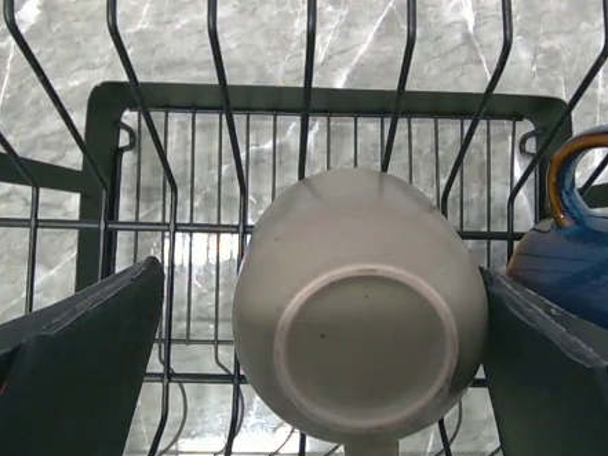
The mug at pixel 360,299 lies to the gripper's right.
